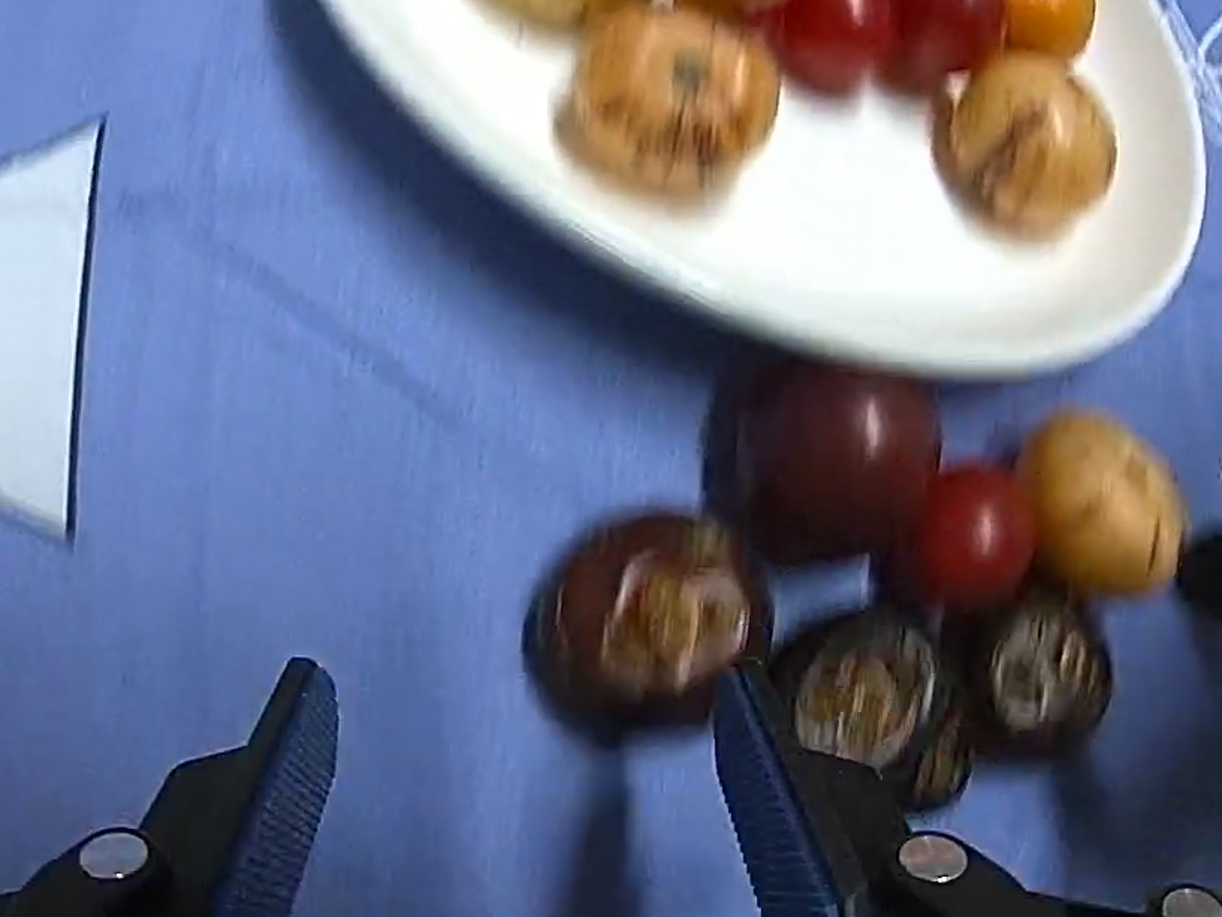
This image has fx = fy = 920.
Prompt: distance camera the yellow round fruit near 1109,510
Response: 16.1 cm

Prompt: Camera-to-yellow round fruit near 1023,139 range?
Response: 18.0 cm

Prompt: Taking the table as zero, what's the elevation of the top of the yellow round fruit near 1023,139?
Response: 4.3 cm

